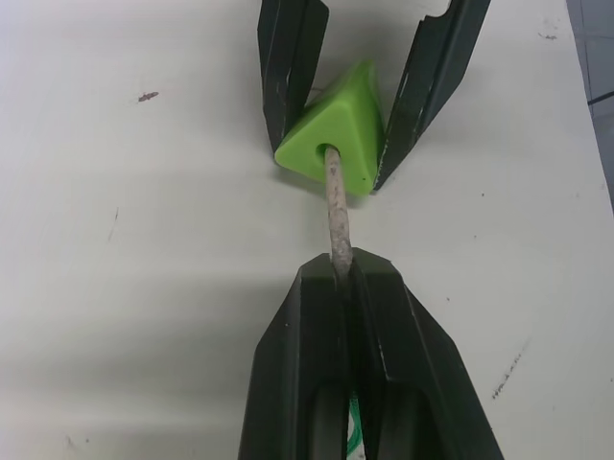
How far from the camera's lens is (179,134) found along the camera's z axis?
0.438ft

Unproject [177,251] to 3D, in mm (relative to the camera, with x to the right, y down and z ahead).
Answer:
(-42, 7, 121)

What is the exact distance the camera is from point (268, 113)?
11.6 cm

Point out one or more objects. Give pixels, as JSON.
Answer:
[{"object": "lace", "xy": [337, 205]}]

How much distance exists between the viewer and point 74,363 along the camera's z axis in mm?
111

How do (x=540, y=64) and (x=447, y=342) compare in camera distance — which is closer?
(x=447, y=342)

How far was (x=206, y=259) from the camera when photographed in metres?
0.120

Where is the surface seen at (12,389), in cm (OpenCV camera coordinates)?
(-8.6, 4.7, 10.9)

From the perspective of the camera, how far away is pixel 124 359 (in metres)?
0.111

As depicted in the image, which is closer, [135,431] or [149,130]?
[135,431]

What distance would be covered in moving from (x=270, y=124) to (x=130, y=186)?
0.052 m

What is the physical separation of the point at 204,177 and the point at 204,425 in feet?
0.252

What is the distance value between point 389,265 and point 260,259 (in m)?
0.051

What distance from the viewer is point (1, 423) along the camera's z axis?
0.106 metres

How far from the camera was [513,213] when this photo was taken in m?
0.126

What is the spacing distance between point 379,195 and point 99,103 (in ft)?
0.352

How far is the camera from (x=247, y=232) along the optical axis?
0.403 ft

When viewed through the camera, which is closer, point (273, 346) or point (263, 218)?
point (273, 346)
